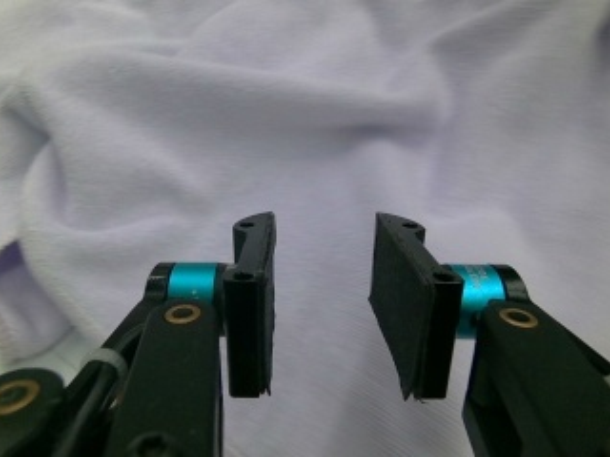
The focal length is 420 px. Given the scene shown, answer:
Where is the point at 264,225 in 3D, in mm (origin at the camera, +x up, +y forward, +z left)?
(1, 101, 10)

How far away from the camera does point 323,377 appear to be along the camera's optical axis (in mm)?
152

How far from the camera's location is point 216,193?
19.0 centimetres

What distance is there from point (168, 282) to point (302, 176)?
0.124 meters

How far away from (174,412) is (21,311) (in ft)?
0.478

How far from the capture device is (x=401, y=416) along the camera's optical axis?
0.445 ft

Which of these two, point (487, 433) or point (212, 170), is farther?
point (212, 170)

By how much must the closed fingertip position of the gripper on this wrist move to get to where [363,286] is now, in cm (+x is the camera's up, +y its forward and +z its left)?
(-1.6, 5.5, -1.9)

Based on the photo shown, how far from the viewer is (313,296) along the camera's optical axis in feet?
0.549

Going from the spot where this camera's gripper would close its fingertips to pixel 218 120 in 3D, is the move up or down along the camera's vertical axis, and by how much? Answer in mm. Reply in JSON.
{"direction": "up", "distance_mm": 60}

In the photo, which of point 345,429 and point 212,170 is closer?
point 345,429

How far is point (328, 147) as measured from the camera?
0.204 m

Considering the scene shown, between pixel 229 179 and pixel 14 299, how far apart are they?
103mm

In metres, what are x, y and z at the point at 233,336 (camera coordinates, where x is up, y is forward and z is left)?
(-0.020, 0.077, 0.013)

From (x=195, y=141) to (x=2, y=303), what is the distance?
10.7cm

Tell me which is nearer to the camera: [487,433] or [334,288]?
[487,433]

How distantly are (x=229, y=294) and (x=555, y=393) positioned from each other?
5.2cm

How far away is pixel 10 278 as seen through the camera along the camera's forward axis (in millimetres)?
164

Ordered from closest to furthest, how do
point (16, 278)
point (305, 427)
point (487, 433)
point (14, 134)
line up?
point (487, 433)
point (305, 427)
point (16, 278)
point (14, 134)

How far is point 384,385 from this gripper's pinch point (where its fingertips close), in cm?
6.2

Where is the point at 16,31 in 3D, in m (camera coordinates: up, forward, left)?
(0.125, 0.252, 0.184)

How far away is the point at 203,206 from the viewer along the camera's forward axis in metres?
0.186

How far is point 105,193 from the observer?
0.178 meters

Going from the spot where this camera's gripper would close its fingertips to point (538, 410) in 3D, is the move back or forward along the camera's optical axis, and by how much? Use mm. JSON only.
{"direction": "back", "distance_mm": 60}

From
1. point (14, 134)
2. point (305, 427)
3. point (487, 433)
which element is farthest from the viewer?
point (14, 134)

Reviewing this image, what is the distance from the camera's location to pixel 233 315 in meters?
0.076
